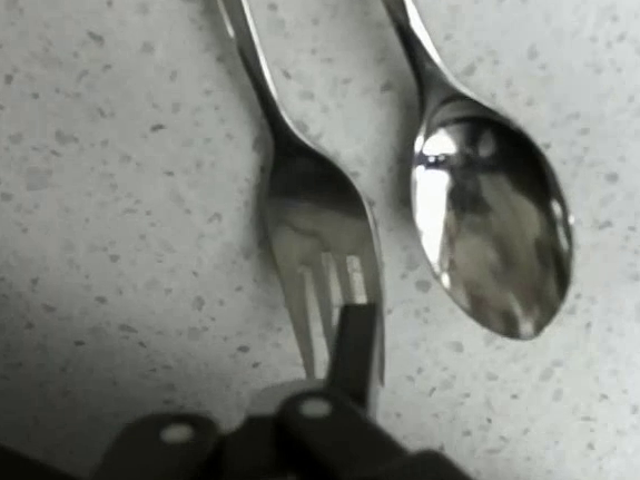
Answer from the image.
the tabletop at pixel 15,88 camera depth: 201 millimetres.
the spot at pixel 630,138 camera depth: 171 millimetres.
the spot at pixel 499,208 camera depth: 172 millimetres.
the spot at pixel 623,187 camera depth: 175 millimetres.
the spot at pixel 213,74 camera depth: 188 millimetres.
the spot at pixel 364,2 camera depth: 174 millimetres.
